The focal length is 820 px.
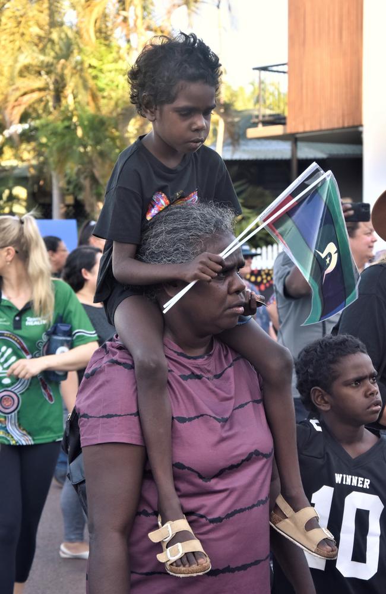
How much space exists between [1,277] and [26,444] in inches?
38.9

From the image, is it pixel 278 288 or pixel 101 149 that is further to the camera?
pixel 101 149

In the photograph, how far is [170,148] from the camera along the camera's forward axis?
3004 millimetres

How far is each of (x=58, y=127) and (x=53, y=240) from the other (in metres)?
17.5

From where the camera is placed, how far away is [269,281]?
12898 mm

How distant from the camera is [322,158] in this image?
26.2 meters

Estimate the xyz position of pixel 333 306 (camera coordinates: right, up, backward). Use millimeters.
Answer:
(490, -32, -2842)

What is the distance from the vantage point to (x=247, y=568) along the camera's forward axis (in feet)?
8.31

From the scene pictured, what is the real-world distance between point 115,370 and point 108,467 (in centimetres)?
31

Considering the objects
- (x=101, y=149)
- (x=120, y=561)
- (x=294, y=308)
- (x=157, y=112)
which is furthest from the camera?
(x=101, y=149)

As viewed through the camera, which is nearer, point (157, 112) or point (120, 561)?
point (120, 561)

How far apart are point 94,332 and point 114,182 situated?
225 centimetres

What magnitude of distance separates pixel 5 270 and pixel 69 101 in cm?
2212

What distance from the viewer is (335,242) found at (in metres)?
2.81

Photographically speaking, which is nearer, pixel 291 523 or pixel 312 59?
pixel 291 523

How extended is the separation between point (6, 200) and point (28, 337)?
2554 centimetres

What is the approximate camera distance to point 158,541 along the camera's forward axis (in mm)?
2434

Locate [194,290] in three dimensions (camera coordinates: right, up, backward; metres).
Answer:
(0.00, 0.02, -2.60)

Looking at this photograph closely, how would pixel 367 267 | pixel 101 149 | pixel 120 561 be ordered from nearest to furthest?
pixel 120 561 → pixel 367 267 → pixel 101 149

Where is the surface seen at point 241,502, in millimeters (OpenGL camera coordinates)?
(150, -636, -2527)

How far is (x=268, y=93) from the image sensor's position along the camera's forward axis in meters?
21.1

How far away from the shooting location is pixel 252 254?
9.38 metres

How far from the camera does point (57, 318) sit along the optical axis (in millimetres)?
4785
